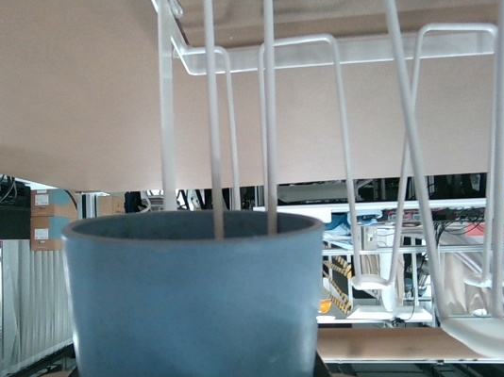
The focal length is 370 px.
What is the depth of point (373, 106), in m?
0.354
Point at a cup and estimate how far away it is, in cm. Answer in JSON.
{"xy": [193, 323], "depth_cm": 7.8}
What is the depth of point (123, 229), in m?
0.128
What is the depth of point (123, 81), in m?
0.281
